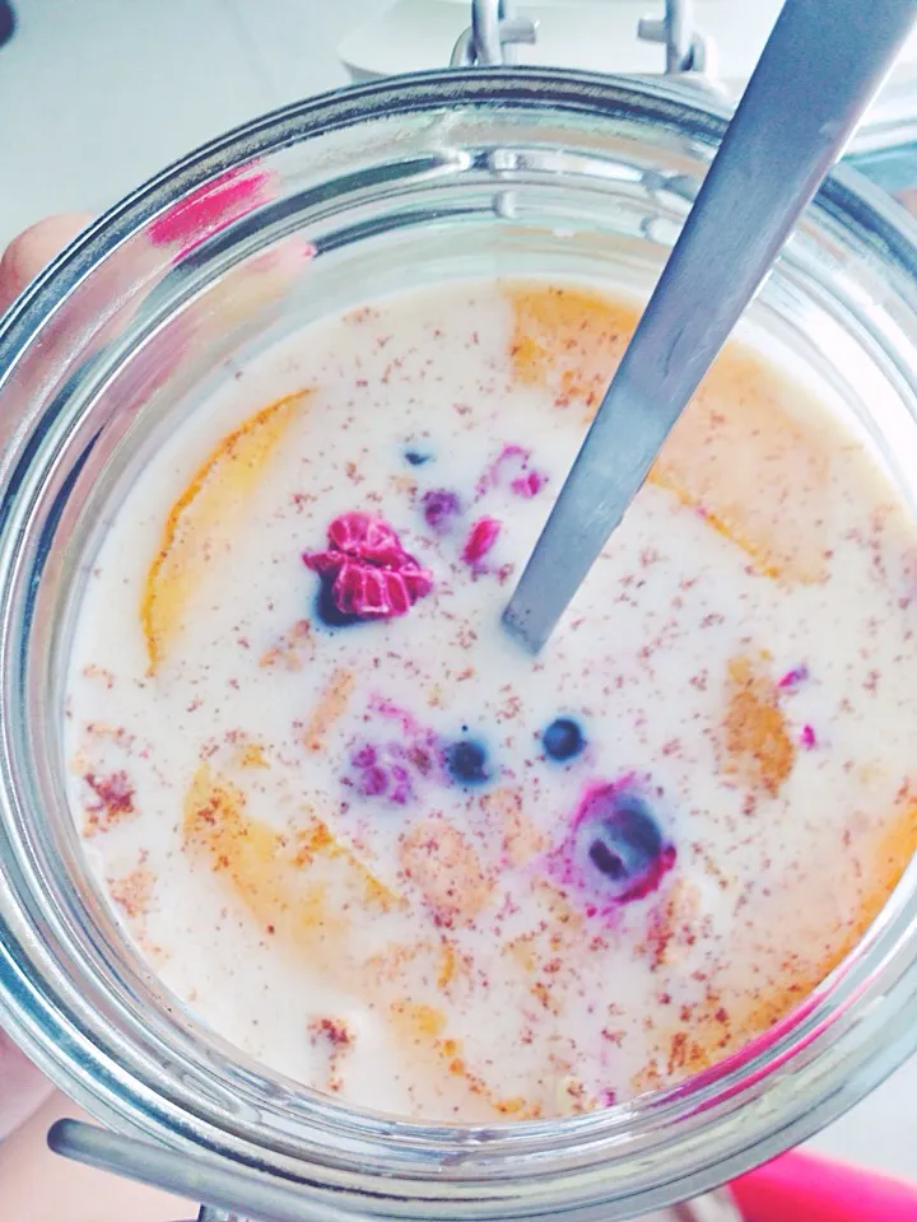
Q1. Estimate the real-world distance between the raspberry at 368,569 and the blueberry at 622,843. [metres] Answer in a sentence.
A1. From the raspberry at 368,569 to the blueberry at 622,843 it is 0.044 meters.

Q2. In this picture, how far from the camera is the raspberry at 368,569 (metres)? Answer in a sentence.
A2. The raspberry at 368,569 lies at roughly 0.214 meters from the camera.

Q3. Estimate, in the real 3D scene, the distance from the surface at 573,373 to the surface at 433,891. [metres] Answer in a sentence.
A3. A string stretched from the surface at 573,373 to the surface at 433,891 would measure 0.065 meters.

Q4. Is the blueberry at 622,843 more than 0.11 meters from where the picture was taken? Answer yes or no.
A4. yes

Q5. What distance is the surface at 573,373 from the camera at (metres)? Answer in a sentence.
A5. The distance from the camera to the surface at 573,373 is 0.219 meters.

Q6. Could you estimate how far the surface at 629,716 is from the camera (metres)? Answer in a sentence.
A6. The distance from the camera to the surface at 629,716 is 0.212 meters.

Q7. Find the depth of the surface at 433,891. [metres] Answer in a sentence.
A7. Along the camera's viewing axis, the surface at 433,891 is 0.210 meters out.

